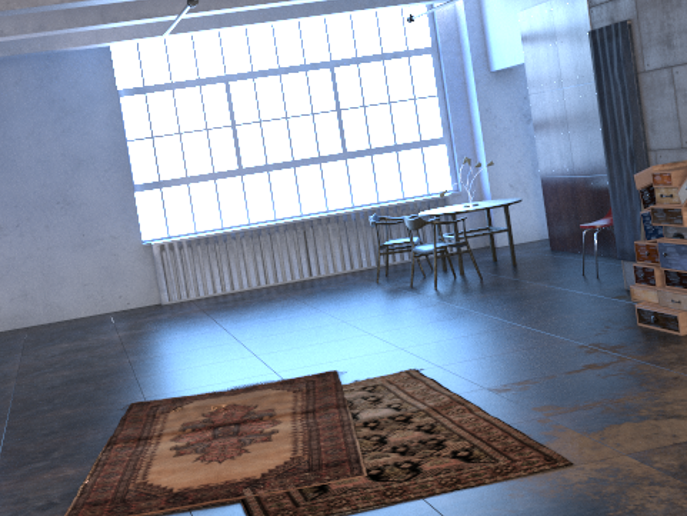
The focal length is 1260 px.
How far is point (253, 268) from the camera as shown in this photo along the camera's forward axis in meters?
17.6

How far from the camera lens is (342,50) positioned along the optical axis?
18.0m

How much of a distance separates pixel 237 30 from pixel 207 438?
10329mm

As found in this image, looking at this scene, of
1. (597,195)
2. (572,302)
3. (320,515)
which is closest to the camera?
(320,515)

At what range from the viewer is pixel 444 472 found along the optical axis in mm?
6681

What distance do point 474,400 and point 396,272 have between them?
28.3ft

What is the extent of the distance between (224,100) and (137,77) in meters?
1.24

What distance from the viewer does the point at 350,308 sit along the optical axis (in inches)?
551

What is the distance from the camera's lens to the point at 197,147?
17.7 metres

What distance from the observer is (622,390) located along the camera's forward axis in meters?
7.98

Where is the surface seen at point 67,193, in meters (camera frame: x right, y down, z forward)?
(-3.74, -0.87, 17.20)

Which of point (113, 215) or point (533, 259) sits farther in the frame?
point (113, 215)

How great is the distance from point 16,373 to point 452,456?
23.3 feet

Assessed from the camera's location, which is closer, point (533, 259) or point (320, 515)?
point (320, 515)

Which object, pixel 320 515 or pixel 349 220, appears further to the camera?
pixel 349 220

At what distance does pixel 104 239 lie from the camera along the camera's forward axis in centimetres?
1735

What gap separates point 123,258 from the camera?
17.4 meters

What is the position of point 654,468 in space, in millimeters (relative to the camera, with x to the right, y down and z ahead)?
(1534, 1033, 6223)

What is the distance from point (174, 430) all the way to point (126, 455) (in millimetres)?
568

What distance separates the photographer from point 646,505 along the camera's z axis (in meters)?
5.68

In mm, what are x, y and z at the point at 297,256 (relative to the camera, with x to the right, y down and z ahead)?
(-640, -21, 17738)

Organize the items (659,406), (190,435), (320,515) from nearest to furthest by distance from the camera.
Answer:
(320,515)
(659,406)
(190,435)

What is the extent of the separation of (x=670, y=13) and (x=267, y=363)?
14.9ft
